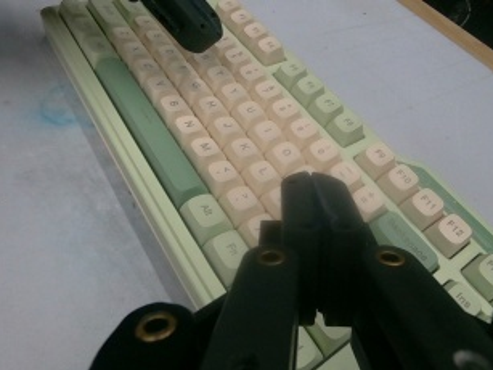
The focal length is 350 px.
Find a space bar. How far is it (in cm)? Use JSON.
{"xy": [182, 182], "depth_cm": 17.3}
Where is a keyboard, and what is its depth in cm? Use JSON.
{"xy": [219, 119], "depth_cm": 20.1}
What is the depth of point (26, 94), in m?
0.223
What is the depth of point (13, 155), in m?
0.194
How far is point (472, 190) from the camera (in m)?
0.257
